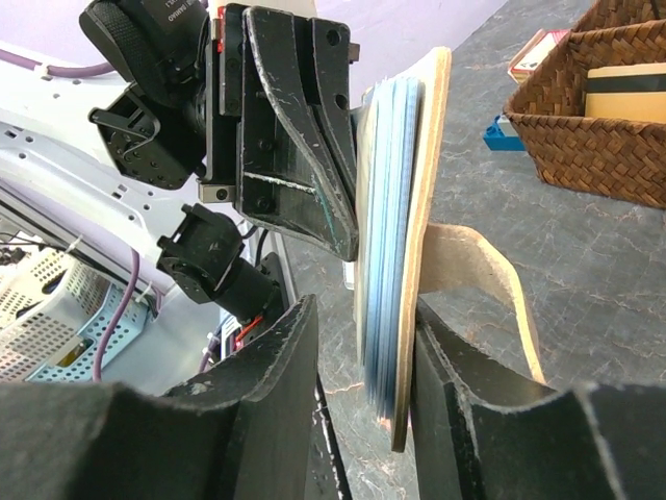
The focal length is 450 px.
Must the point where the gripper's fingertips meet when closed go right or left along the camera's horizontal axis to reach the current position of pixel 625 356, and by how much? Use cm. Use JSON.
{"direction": "right", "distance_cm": 16.1}

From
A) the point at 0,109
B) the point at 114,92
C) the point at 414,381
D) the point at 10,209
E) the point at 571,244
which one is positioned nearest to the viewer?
the point at 414,381

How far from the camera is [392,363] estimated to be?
0.123 m

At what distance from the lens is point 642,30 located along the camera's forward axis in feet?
0.988

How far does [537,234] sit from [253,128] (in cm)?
24.5

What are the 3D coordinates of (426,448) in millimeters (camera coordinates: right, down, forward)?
(19, 41, 92)

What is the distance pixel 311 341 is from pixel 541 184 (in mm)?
331

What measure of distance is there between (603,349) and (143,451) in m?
0.287

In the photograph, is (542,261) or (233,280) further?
(233,280)

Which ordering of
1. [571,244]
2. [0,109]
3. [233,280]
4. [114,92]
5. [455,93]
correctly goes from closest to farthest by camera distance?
1. [571,244]
2. [114,92]
3. [0,109]
4. [233,280]
5. [455,93]

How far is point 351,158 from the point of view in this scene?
20.3 cm

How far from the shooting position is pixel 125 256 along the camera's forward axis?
0.830 meters

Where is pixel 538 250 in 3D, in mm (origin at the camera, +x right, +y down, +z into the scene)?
(161, 0, 339)

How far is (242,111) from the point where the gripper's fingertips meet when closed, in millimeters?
119

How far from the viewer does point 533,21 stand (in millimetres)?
583

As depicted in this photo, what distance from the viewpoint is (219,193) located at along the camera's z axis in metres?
0.241

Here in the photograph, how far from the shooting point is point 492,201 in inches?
16.24

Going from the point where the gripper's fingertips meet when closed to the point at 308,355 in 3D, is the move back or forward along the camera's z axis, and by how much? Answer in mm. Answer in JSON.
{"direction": "back", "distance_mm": 33}

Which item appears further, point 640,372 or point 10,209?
point 10,209

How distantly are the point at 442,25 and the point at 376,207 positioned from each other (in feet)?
2.456

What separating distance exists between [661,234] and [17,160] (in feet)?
1.756

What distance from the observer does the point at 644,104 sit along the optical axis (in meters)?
0.321

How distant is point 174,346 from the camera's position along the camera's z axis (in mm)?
702

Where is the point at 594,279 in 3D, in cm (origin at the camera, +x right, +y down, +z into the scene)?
(17.8, 2.0, 29.2)

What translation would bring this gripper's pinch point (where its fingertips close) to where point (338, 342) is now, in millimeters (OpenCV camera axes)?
(-3, 72, 289)
